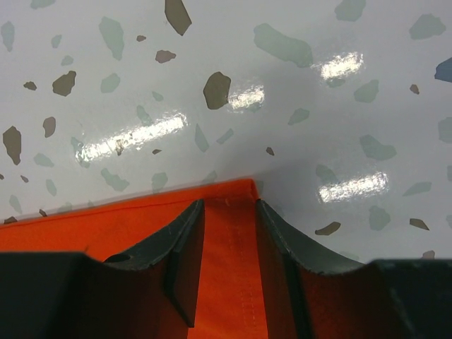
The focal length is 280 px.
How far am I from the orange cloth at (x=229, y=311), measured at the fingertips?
around 76 millimetres
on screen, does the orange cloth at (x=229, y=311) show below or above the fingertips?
below
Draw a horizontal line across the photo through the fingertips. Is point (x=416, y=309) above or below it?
below
